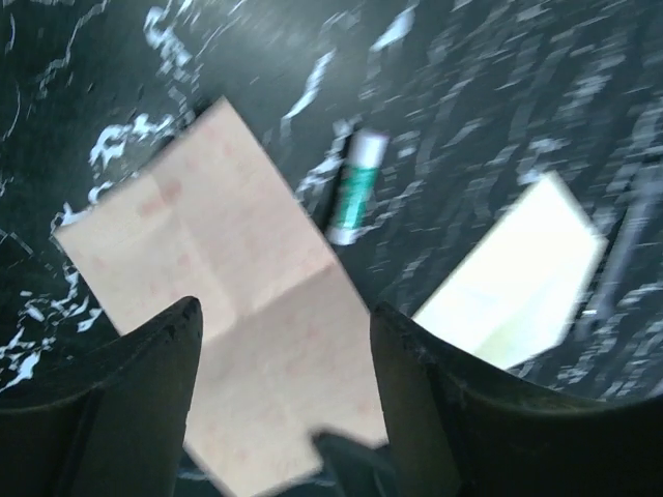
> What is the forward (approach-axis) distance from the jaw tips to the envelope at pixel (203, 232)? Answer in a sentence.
Along the gripper's pointing direction, the envelope at pixel (203, 232) lies ahead of the fingertips by 11.2 cm.
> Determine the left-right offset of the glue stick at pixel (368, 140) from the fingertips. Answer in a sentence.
The sideways correction needed to align the end effector with the glue stick is 5.4 cm to the right.
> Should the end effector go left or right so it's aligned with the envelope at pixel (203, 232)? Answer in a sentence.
Horizontally, the envelope at pixel (203, 232) is offset from the gripper to the left.
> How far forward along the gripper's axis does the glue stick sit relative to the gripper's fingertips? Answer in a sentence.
In the pointing direction, the distance still to close between the jaws and the glue stick is 17.0 cm.
